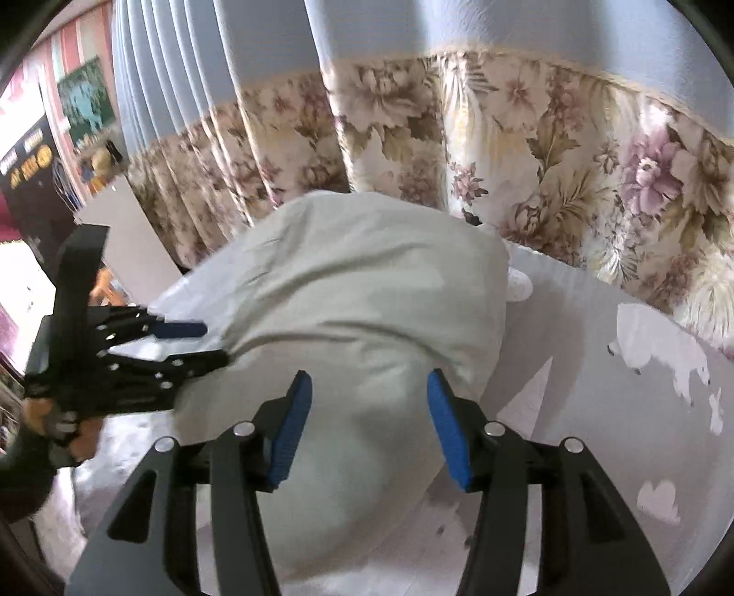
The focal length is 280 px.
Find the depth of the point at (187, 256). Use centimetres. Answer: Approximately 135 cm.
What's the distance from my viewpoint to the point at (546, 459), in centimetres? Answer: The depth is 6 cm.
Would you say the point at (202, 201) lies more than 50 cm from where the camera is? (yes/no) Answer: Yes.
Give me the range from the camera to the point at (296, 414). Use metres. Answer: It's roughly 0.09 m from the lens.
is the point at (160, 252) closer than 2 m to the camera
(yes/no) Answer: Yes.
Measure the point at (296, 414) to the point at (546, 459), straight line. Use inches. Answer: roughly 3 in
